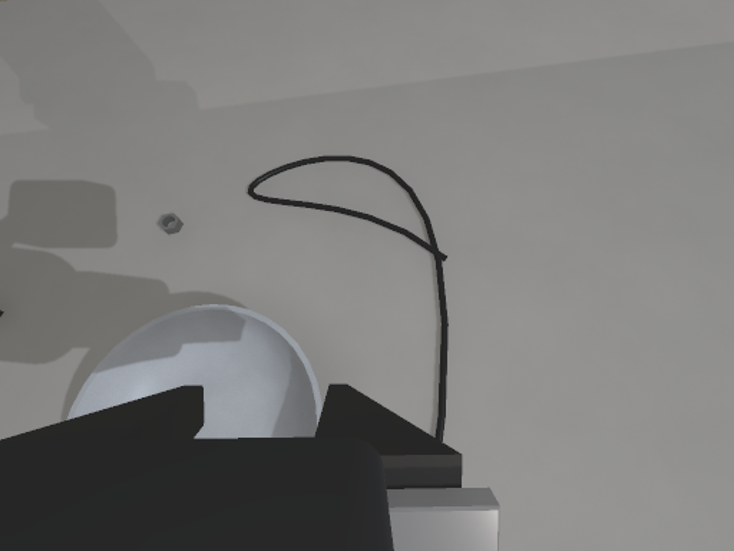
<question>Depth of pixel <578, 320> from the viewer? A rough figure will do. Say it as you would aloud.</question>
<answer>Twenty-two centimetres</answer>
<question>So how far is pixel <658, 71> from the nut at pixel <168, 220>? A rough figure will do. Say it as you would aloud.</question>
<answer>Forty-two centimetres</answer>
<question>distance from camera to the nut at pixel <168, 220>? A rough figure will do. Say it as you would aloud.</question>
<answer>Twenty-five centimetres</answer>
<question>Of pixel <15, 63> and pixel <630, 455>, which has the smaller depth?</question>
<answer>Pixel <630, 455></answer>
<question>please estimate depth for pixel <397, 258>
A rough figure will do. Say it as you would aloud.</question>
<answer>Twenty-four centimetres</answer>
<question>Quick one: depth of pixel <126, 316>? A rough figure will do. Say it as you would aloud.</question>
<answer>Twenty-three centimetres</answer>
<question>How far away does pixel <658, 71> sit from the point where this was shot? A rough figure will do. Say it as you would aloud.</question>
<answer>Thirty centimetres</answer>
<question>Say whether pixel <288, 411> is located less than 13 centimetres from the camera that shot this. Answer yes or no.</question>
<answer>No</answer>
